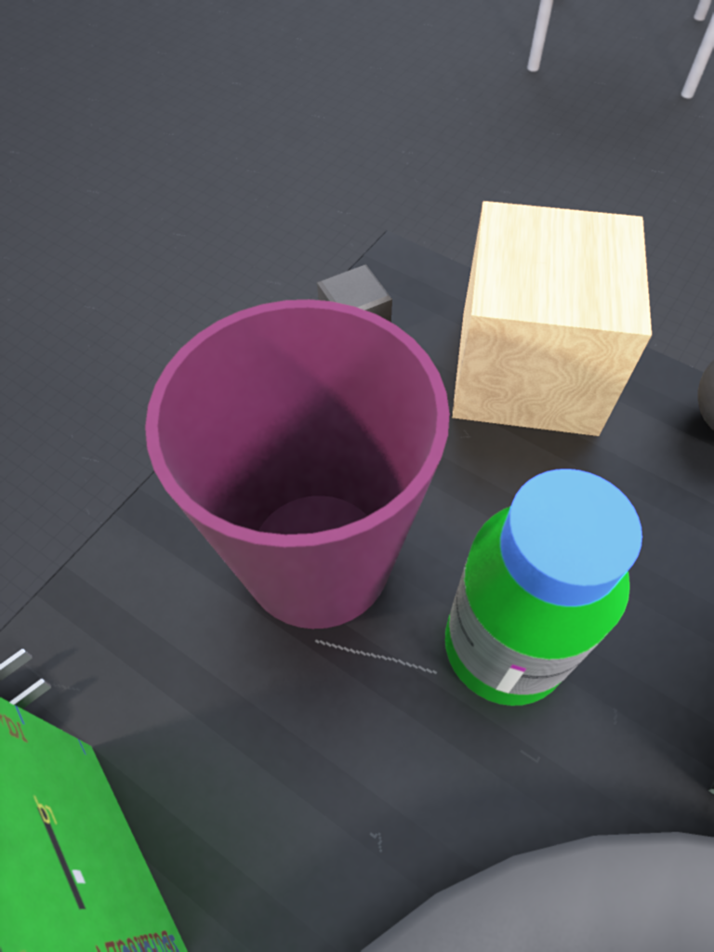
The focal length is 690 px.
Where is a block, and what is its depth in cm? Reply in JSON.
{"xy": [551, 317], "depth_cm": 23.3}
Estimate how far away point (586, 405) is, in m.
0.265
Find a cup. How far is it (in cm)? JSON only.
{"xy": [301, 450], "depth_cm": 24.0}
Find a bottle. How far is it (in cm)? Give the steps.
Position in the image: (542, 586)
Endpoints: (480, 529), (599, 642)
Size in pixels = √((599 - 480)² + (642 - 529)²) = 164 px
True size ≈ 4.1 cm
Distance = focal length · true size / size in pixels = 690 · 4.1 / 164 = 17.2 cm
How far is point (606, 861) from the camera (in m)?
0.182
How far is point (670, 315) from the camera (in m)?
1.324
